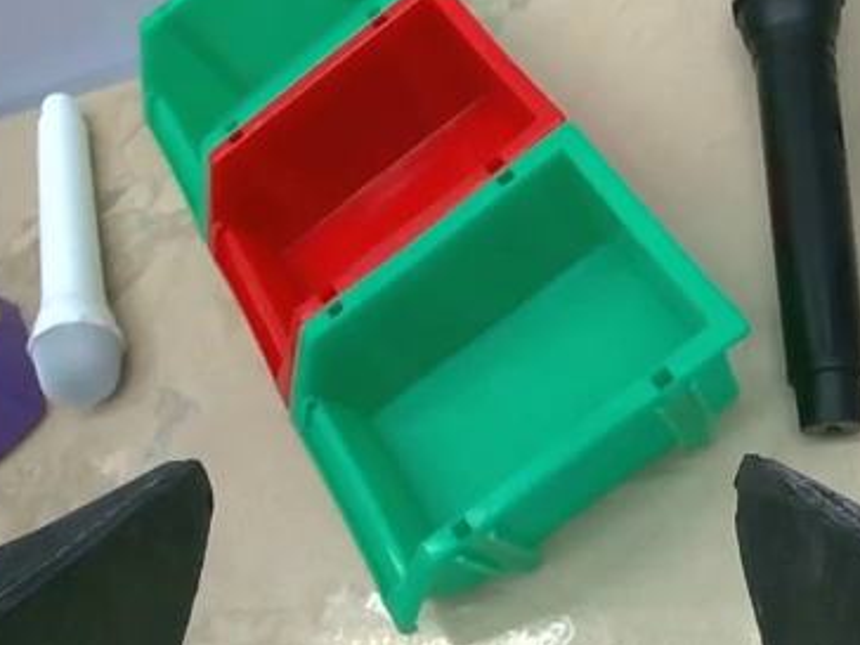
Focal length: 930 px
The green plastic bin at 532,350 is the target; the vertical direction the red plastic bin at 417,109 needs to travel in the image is down.
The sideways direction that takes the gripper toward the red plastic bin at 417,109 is left.
